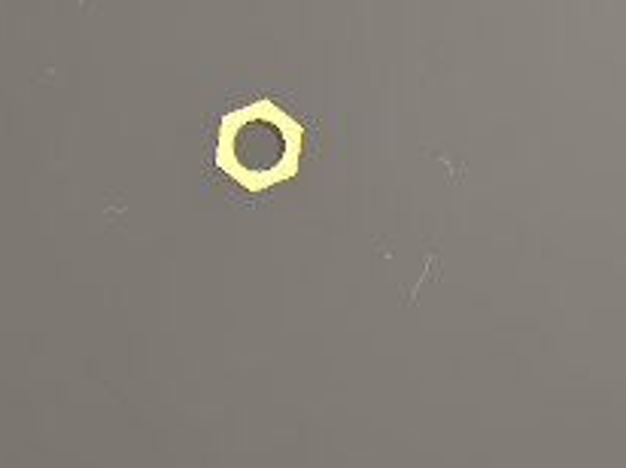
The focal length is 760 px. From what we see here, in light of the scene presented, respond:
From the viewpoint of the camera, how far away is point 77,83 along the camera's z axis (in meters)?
0.18

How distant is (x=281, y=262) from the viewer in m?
0.20

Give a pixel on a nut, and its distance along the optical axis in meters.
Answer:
(287, 144), 0.184 meters

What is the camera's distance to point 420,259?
20.2 cm

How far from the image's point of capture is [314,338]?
19.8 cm

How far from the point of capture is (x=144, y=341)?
18.9 centimetres

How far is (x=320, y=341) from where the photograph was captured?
19.8 centimetres
